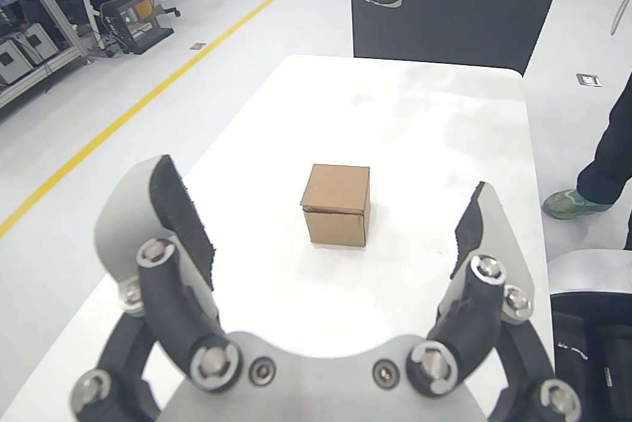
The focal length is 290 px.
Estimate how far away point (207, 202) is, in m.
0.51
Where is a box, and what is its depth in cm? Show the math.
Location: (337, 196)
Edges: (333, 244), (337, 165)
Apparent size = sqrt((337 - 333)**2 + (244 - 165)**2) = 79 px
Physical size ~ 11.1 cm
Depth = focal length * physical size / apparent size = 290 * 11.1 / 79 = 40.7 cm
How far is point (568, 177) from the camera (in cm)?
124.9
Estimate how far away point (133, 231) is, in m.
0.08
